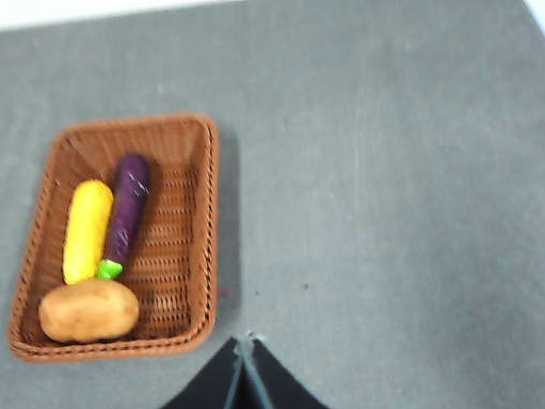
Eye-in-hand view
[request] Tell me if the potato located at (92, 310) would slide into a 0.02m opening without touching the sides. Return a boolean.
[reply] False
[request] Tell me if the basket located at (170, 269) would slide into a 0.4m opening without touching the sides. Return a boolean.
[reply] True
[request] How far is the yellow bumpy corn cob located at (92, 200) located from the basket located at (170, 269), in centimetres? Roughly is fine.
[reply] 11cm.
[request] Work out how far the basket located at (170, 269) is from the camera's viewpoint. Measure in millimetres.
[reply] 527mm.
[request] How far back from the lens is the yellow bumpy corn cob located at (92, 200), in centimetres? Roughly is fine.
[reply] 52cm.
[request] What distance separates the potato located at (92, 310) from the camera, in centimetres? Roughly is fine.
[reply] 44cm.
